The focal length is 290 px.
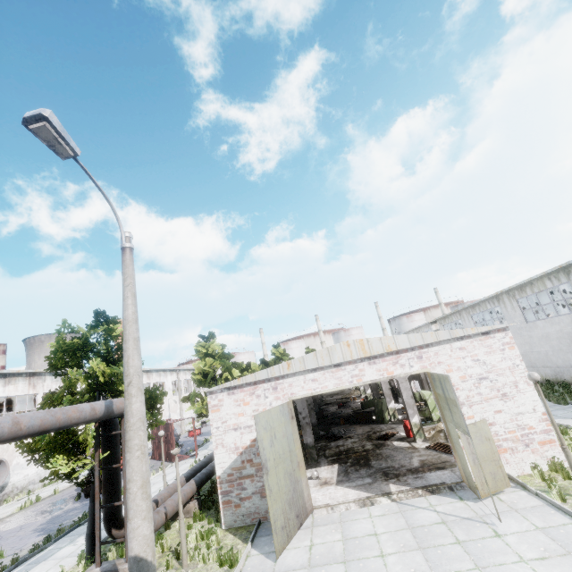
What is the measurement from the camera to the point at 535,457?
10.1m

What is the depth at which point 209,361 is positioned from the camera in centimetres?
2509

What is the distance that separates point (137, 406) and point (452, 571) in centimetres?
799

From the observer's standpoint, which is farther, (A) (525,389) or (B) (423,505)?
(A) (525,389)

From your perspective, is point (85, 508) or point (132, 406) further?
point (85, 508)

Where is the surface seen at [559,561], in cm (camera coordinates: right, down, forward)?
(591, 597, 619)

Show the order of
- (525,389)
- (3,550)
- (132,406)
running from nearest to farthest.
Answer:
(132,406) < (525,389) < (3,550)

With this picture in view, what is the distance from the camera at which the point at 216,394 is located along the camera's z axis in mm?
12156

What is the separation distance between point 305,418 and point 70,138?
16046 millimetres

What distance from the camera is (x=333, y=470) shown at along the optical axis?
14055mm

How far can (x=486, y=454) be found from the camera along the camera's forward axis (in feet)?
30.7

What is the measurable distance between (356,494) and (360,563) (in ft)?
12.4

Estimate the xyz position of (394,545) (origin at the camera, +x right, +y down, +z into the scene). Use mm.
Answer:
(2977, 7117, 7840)

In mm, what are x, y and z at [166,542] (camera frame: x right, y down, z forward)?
(-4257, 9135, 10203)

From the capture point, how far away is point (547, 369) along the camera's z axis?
74.9ft

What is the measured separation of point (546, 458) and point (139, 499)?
42.6ft

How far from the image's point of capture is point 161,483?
18516 millimetres

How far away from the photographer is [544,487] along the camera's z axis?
902 centimetres

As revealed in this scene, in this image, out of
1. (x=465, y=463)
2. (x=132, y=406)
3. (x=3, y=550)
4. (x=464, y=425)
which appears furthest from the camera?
(x=3, y=550)

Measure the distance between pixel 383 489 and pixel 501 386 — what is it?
235 inches

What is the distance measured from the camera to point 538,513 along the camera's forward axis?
7879 mm

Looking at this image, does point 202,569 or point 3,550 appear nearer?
point 202,569

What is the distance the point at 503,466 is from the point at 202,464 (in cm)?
1431
